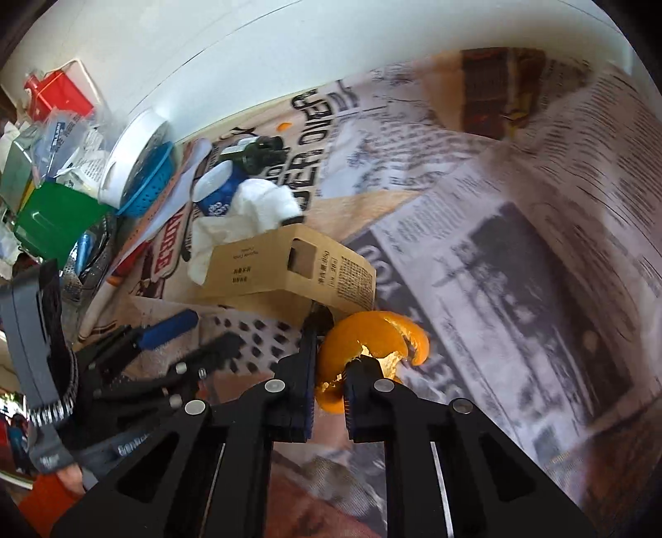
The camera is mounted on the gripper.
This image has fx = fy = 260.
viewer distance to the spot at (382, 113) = 24.2 cm
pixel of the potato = can't see any potato
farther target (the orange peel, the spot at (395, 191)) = the spot at (395, 191)
